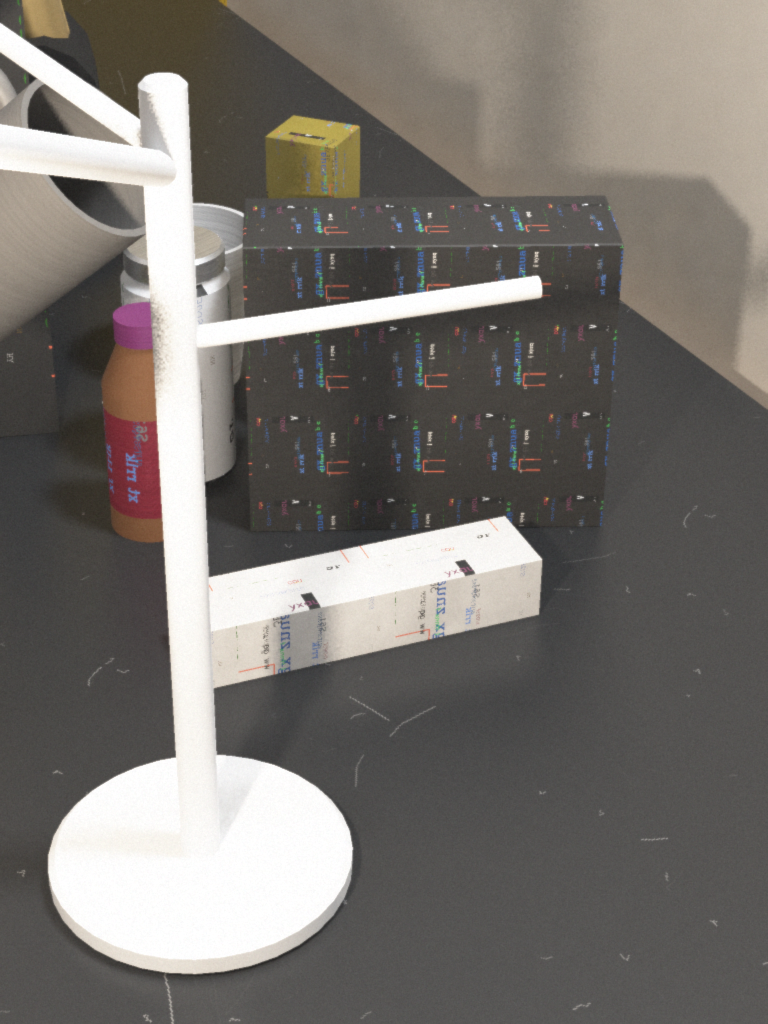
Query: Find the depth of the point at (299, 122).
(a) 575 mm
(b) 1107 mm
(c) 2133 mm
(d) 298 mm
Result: b
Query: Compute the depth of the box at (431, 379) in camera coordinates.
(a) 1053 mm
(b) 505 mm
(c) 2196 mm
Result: a
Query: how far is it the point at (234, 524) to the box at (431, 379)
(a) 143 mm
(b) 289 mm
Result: a
